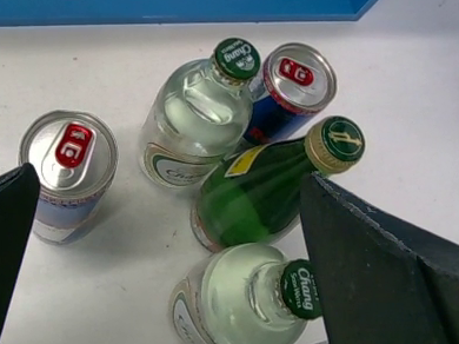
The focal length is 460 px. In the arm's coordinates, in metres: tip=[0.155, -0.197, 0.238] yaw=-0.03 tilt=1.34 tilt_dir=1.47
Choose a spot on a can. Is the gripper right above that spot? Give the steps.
Can: pixel (71, 146)
Spot straight below the gripper: (83, 274)
Gap right in the picture ~ -0.027 m
Gap up in the picture ~ 0.047 m
Picture right, in the arm's axes = (cos(yaw), sin(yaw)) = (cos(-0.03), sin(-0.03)) = (1.000, -0.030)
Picture up, in the arm's axes = (-sin(yaw), cos(yaw)) = (0.030, 1.000)
Move = gap right * picture right + gap up * picture up = -0.027 * (1.000, -0.030) + 0.047 * (0.030, 1.000) = (-0.026, 0.048) m
Goal = tip + move = (0.155, -0.197) + (-0.026, 0.048) = (0.129, -0.149) m
Distance to move = sqrt((-0.026)**2 + 0.048**2) = 0.055 m
Lined up (within 0.02 m)? 0.055 >= 0.02, so no
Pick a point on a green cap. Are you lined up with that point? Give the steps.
Green cap: pixel (298, 283)
Spot straight below the gripper: (83, 274)
Gap right in the picture ~ 0.081 m
Gap up in the picture ~ -0.021 m
Picture right, in the arm's axes = (cos(yaw), sin(yaw)) = (cos(-0.03), sin(-0.03)) = (1.000, -0.030)
Picture up, in the arm's axes = (-sin(yaw), cos(yaw)) = (0.030, 1.000)
Move = gap right * picture right + gap up * picture up = 0.081 * (1.000, -0.030) + (-0.021) * (0.030, 1.000) = (0.080, -0.023) m
Goal = tip + move = (0.155, -0.197) + (0.080, -0.023) = (0.235, -0.220) m
Distance to move = sqrt(0.080**2 + (-0.023)**2) = 0.083 m
Lined up (within 0.02 m)? 0.083 >= 0.02, so no
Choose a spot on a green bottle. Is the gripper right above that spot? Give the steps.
Green bottle: pixel (248, 199)
Spot straight below the gripper: (83, 274)
Gap right in the picture ~ 0.087 m
Gap up in the picture ~ 0.037 m
Picture right, in the arm's axes = (cos(yaw), sin(yaw)) = (cos(-0.03), sin(-0.03)) = (1.000, -0.030)
Picture up, in the arm's axes = (-sin(yaw), cos(yaw)) = (0.030, 1.000)
Move = gap right * picture right + gap up * picture up = 0.087 * (1.000, -0.030) + 0.037 * (0.030, 1.000) = (0.088, 0.034) m
Goal = tip + move = (0.155, -0.197) + (0.088, 0.034) = (0.243, -0.163) m
Distance to move = sqrt(0.088**2 + 0.034**2) = 0.094 m
Lined up (within 0.02 m)? 0.094 >= 0.02, so no
